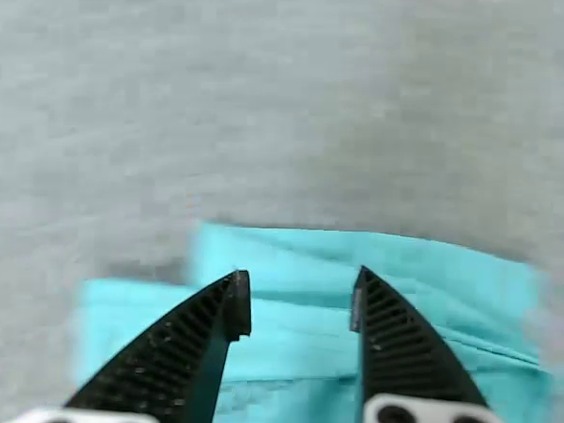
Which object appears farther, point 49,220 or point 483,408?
point 49,220

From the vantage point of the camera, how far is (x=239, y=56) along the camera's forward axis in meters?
0.24

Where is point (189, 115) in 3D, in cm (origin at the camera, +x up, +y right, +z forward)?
(5.2, -5.0, 23.3)

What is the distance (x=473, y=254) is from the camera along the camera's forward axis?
0.24 m

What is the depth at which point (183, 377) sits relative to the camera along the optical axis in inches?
3.46

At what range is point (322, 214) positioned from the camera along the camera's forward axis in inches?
9.27

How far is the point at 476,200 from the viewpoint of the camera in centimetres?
24.6

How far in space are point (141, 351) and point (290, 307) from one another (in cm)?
14.2

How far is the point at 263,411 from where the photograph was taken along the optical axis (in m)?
0.22

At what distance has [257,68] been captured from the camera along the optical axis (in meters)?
0.24

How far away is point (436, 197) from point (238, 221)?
0.359 ft

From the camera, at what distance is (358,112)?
0.800 feet

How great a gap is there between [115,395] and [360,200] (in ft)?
0.59

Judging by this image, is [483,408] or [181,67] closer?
[483,408]

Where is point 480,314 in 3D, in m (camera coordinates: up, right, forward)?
(-0.056, 0.107, 0.240)

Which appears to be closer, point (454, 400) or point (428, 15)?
point (454, 400)

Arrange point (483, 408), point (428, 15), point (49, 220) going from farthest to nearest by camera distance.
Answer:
point (428, 15) → point (49, 220) → point (483, 408)

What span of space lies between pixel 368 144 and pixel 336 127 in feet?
0.07

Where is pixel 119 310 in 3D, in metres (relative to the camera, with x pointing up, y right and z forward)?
(-0.050, -0.082, 0.218)

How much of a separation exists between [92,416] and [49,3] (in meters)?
0.23

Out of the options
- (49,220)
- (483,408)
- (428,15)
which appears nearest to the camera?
(483,408)

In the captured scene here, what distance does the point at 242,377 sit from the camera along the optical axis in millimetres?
223

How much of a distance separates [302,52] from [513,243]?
158 millimetres
